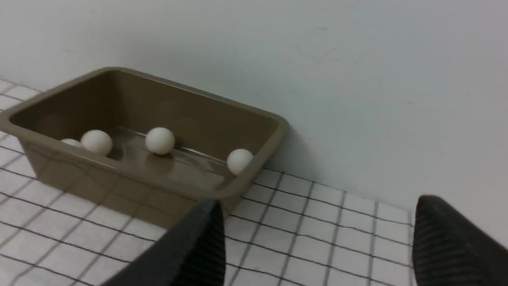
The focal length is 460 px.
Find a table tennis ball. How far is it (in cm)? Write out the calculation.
Location: (160, 137)
Edges: (145, 140), (174, 140)
Apparent size = 174 - 145 = 29 px
Physical size ≈ 4.2 cm
Distance from the camera = focal length × physical size / apparent size = 460 × 4.2 / 29 = 66.6 cm
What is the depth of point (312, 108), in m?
0.655
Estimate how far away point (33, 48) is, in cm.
75.1
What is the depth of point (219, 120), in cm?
68.6
